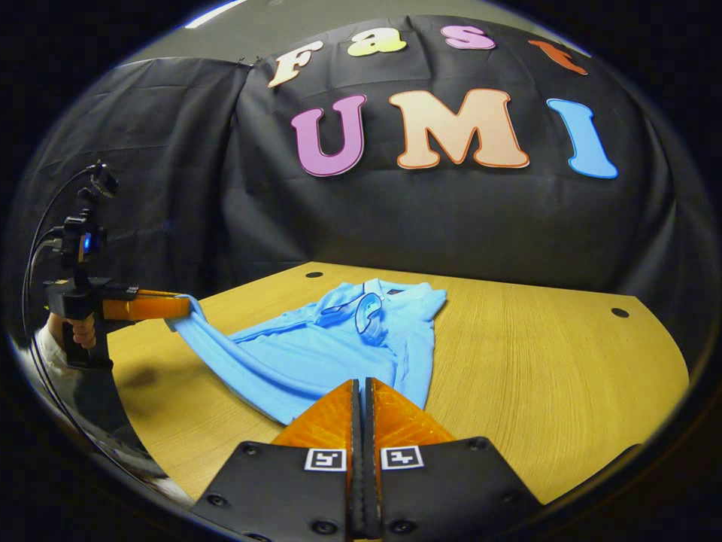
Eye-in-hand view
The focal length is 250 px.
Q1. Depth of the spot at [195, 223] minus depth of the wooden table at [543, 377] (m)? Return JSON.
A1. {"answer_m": 0.560}

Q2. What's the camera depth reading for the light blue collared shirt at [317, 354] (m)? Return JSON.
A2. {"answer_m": 0.321}

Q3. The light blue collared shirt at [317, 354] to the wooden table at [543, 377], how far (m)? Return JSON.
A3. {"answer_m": 0.322}

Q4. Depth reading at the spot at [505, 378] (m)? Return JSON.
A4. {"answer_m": 0.241}

